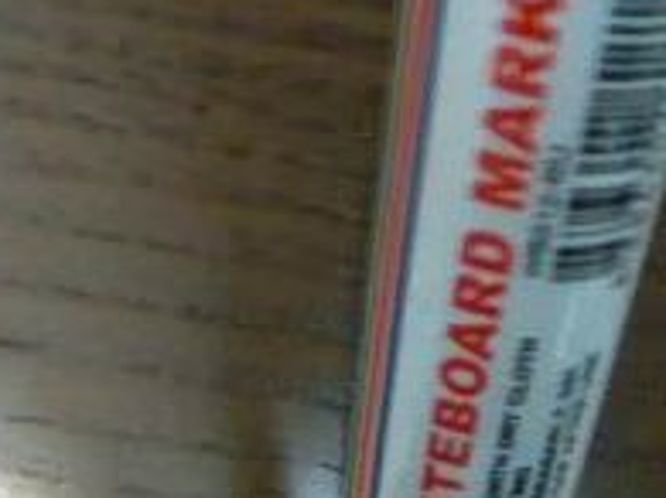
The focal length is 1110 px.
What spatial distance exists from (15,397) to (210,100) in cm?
2.9

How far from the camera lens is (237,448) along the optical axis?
85mm

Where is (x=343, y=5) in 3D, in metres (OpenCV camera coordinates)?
(0.001, -0.014, 0.065)

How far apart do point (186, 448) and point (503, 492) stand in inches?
1.18

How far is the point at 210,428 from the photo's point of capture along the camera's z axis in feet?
0.277

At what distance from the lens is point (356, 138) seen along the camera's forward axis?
0.230ft

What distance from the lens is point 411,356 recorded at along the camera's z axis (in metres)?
0.061

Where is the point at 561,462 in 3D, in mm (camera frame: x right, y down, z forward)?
(14, 13, 65)

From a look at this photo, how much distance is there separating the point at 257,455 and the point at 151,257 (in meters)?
0.019

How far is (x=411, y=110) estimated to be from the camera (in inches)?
2.19

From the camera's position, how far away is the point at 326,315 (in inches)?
3.06

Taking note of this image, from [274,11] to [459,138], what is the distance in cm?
1.9

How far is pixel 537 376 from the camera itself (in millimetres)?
59

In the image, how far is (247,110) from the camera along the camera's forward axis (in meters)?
0.070

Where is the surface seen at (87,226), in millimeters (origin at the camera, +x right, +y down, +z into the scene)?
(-16, -1, 76)

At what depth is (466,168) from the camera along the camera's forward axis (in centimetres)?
5.3
